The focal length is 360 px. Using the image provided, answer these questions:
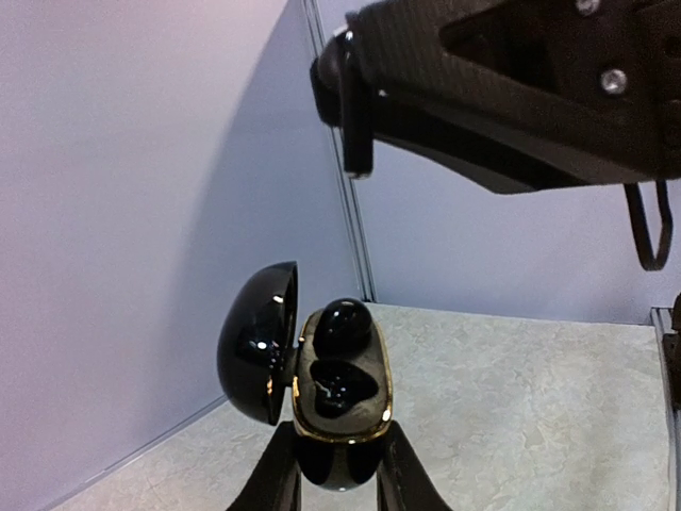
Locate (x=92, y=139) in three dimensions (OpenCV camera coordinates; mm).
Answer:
(-391, -175, 469)

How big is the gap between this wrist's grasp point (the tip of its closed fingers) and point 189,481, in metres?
0.489

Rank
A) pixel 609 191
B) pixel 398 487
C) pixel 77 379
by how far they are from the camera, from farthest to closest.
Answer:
pixel 609 191, pixel 77 379, pixel 398 487

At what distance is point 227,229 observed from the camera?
0.683 m

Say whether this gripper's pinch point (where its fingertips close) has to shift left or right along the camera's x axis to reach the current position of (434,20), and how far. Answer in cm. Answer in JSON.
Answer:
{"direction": "right", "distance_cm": 1.7}

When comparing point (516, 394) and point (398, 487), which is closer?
point (398, 487)

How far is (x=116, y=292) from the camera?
51.2 cm

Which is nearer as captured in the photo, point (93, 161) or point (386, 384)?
point (386, 384)

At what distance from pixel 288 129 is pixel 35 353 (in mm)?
685

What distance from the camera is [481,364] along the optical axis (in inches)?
22.76

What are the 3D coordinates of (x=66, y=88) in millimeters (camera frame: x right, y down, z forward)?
(-429, -255, 423)

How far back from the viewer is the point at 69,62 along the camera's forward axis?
0.417 meters

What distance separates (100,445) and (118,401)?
0.089 m

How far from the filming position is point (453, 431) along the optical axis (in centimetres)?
44.6

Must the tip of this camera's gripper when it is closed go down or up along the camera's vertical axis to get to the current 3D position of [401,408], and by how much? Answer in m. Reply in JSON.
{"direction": "down", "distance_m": 0.193}

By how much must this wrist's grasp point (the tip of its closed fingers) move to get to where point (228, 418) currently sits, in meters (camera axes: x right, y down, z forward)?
(-0.192, 0.243, 0.478)

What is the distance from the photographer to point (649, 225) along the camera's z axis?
20.93 inches

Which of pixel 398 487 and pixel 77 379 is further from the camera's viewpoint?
pixel 77 379

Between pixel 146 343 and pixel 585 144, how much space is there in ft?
2.110

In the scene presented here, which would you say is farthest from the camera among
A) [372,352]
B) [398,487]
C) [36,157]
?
[36,157]

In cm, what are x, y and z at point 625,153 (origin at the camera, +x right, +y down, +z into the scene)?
(6.5, -2.2, 6.2)

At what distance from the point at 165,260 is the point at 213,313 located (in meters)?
0.141

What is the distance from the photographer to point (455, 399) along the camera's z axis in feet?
1.677

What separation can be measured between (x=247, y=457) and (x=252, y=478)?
1.621 feet

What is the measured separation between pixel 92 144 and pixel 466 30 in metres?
0.598

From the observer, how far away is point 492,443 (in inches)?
15.92

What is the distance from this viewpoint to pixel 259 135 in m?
0.737
